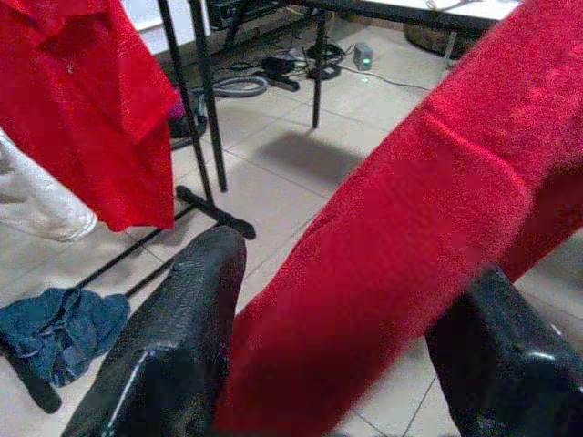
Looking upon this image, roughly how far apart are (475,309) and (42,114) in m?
0.923

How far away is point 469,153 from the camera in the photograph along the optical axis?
0.199 feet

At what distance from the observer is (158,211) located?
0.956 m

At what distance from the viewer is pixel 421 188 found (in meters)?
0.062

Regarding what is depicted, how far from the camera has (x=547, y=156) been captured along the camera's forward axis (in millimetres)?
60

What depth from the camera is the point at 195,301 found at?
6.4 centimetres

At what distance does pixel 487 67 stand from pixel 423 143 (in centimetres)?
1.7

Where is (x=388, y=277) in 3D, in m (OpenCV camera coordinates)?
(0.016, 0.010, 0.061)

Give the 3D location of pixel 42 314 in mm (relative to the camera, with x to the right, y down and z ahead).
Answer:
(-640, 250, 940)

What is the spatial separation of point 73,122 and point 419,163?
0.886 m

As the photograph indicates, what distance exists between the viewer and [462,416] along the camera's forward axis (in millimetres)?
67

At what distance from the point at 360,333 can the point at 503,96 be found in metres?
0.047

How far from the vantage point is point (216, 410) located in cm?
6.9

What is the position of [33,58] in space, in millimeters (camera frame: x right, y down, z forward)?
(-498, -304, 708)

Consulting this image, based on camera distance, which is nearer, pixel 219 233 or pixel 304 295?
pixel 304 295

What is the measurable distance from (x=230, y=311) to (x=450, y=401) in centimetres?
4.7

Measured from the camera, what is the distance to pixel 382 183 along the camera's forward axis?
6.6cm

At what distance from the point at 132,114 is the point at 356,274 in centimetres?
80.9

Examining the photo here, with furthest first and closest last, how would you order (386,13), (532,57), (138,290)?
1. (138,290)
2. (386,13)
3. (532,57)

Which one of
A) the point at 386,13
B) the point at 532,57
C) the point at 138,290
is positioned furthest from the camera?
the point at 138,290

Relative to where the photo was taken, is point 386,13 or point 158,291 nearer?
point 158,291

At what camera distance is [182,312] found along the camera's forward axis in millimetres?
61

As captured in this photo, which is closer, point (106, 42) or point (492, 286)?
point (492, 286)
